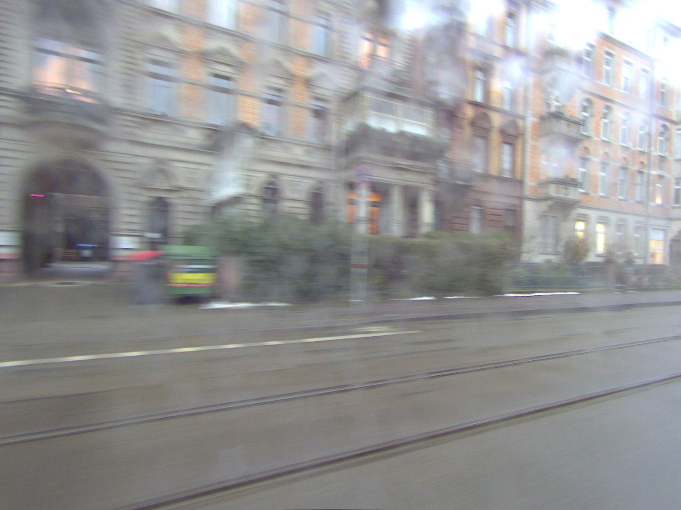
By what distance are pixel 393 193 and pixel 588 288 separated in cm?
951

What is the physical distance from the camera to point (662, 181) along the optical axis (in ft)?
113

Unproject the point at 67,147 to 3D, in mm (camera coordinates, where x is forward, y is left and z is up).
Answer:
(13942, 9113, 3444)

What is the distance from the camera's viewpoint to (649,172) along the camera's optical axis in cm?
3332

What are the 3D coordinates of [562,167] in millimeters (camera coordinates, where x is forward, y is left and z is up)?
(27594, -14510, 5515)

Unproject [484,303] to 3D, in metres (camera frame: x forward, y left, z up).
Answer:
(12.09, -4.14, -1.33)

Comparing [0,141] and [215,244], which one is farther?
[0,141]

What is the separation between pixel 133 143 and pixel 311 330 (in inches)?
370

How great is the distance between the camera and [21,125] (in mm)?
13178

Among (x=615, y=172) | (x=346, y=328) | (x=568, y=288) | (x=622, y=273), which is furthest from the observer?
(x=615, y=172)

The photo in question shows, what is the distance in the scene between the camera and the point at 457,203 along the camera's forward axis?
22650mm

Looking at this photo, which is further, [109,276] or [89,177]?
[89,177]

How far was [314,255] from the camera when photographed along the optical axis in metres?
12.3

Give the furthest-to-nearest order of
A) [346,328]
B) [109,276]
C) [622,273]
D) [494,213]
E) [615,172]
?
[615,172]
[494,213]
[622,273]
[109,276]
[346,328]

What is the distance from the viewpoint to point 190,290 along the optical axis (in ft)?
37.4

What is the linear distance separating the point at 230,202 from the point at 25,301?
5127mm

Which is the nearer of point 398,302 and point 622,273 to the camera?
point 398,302

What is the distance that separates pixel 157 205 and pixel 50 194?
13.9 meters

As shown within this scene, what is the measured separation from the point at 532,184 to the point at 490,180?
3.67 m

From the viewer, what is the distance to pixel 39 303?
8.81m

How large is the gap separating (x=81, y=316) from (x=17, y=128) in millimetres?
8919

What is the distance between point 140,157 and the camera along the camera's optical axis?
49.3 feet

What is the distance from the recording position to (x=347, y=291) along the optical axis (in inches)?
489
